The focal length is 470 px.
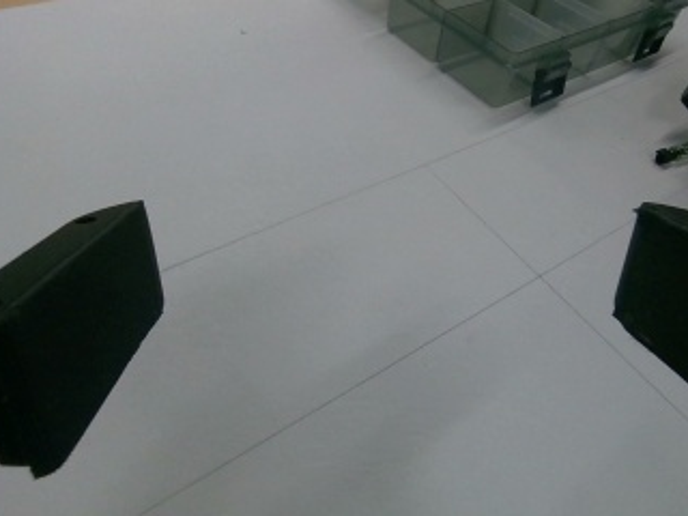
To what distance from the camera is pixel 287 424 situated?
0.576ft

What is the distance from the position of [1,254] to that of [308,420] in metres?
0.16

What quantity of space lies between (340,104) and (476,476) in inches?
9.11

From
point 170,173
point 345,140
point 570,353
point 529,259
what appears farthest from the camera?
point 345,140

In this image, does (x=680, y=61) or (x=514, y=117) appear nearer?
(x=514, y=117)

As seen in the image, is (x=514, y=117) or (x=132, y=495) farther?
(x=514, y=117)

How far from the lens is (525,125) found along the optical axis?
30.0 centimetres

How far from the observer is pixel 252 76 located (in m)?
0.32

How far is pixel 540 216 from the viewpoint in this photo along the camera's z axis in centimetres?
25.0

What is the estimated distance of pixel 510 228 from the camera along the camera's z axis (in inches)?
9.58

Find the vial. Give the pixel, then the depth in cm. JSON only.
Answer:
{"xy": [686, 151], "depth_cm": 28.2}

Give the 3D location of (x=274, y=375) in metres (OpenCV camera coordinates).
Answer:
(-0.028, 0.047, 0.188)

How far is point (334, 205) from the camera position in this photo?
0.813 ft

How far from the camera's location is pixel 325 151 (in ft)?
0.90

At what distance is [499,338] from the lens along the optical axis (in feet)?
0.66

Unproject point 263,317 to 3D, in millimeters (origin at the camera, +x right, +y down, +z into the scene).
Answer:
(-35, 26, 204)

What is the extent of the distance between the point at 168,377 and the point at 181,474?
0.124ft

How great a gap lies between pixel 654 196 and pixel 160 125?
29.4cm
